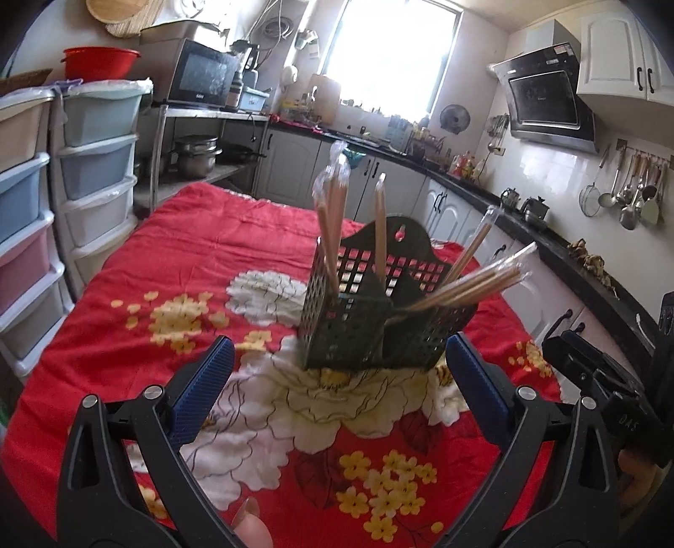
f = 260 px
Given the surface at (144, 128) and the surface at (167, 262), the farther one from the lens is the surface at (144, 128).
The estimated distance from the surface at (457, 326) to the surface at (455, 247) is 19.8 in.
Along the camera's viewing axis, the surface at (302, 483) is 6.0 in out.
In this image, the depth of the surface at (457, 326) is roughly 10.5 in.
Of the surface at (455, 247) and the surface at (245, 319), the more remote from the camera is the surface at (455, 247).
